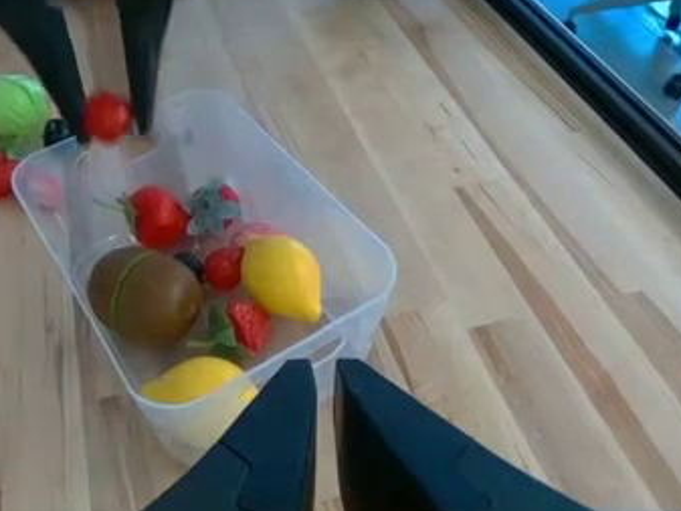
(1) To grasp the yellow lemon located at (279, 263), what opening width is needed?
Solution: 39 millimetres
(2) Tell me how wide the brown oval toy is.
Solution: 48 millimetres
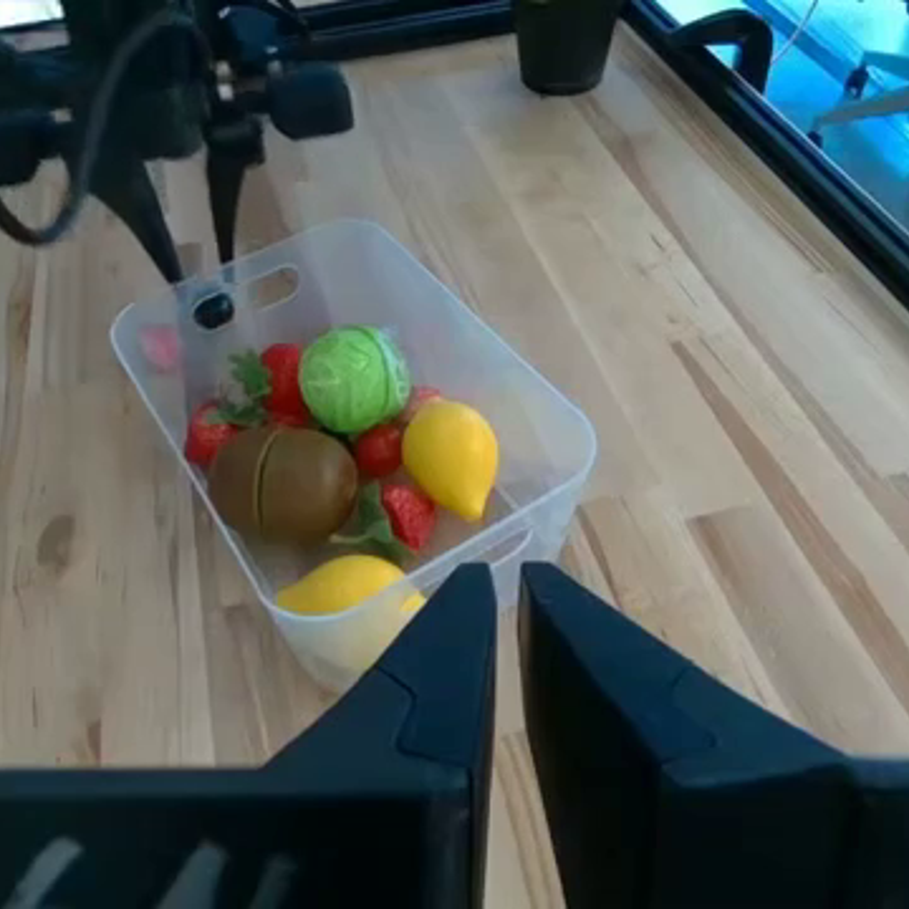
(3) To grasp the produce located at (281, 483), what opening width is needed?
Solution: 66 millimetres
